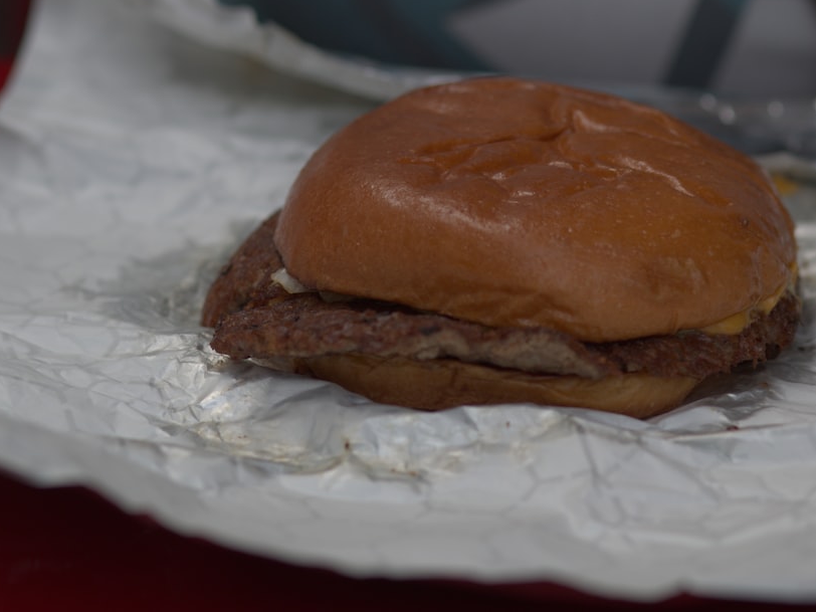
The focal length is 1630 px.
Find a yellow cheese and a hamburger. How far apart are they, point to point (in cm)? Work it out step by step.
Yellow cheese: at (751, 313), depth ≈ 32.6 cm
Hamburger: at (516, 254), depth ≈ 30.3 cm
Offset across the image ≈ 5.0 cm
Depth offset = 32.6 − 30.3 = 2.3 cm
Straight-line distance = √(offset across the image² + depth offset²) = √(5.0² + 2.3²) = 5.5 cm
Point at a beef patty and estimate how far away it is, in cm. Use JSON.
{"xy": [451, 339], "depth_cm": 30.0}
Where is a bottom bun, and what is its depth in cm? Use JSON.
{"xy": [493, 384], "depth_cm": 31.2}
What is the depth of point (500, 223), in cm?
30.6
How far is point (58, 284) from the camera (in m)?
0.381
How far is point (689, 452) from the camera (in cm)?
30.4
